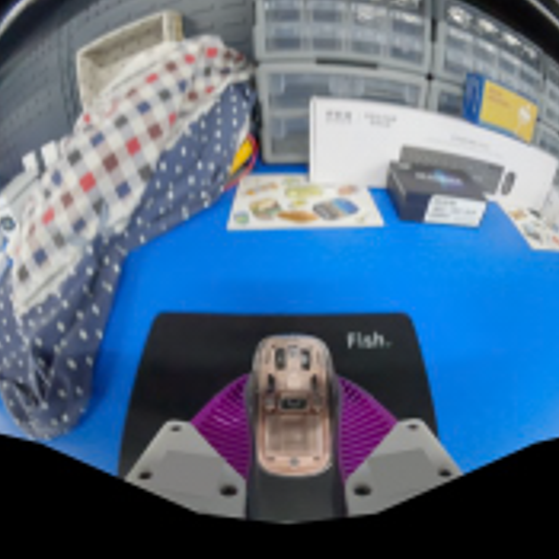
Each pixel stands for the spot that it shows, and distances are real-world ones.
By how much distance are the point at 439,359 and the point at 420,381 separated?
0.036m

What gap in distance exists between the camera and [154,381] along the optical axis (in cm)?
22.2

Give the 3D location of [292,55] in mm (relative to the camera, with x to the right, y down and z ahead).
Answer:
(17, -347, 330)

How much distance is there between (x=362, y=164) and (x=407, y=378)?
0.324 m

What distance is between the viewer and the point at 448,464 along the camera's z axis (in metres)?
0.062

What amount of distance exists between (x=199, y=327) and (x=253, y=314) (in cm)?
5.5

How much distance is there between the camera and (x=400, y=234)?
1.139 feet

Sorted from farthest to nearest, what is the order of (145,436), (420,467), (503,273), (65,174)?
1. (503,273)
2. (65,174)
3. (145,436)
4. (420,467)

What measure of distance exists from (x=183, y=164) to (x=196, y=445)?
345 millimetres

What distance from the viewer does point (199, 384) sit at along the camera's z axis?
0.221 metres

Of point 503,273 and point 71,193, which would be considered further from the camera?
point 503,273

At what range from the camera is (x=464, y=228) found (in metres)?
0.353

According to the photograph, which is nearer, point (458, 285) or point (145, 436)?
point (145, 436)

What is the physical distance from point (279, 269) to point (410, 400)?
0.194 meters

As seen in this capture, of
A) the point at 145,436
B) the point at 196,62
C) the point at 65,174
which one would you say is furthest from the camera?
the point at 196,62

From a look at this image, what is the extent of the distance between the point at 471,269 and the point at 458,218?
0.095m

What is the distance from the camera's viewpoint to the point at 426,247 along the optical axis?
1.076 ft

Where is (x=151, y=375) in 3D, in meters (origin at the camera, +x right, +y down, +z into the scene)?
(-0.117, 0.088, 0.227)

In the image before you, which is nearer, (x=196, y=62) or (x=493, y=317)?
(x=493, y=317)

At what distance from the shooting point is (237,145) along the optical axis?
0.394 meters

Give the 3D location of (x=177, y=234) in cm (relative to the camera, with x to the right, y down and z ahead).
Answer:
(-14.3, -6.2, 37.0)

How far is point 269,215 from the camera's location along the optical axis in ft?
1.253

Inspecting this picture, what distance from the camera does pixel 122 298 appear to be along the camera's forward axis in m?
0.296
